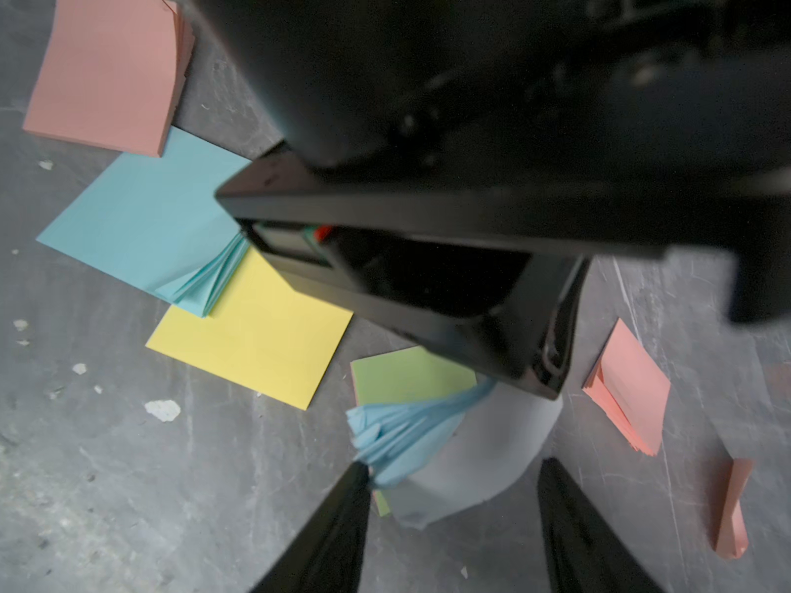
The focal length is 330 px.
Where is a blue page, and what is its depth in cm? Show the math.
Position in the image: (149, 227)
Edge pixels: (109, 166), (207, 265)
Size in pixels = sqrt((207 - 109)^2 + (265 - 166)^2) = 139 px
True size: about 7.1 cm
Depth = focal length * true size / size in pixels = 330 * 7.1 / 139 = 16.9 cm
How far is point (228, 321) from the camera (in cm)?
16.6
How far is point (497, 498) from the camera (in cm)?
21.0
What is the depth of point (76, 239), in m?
0.152
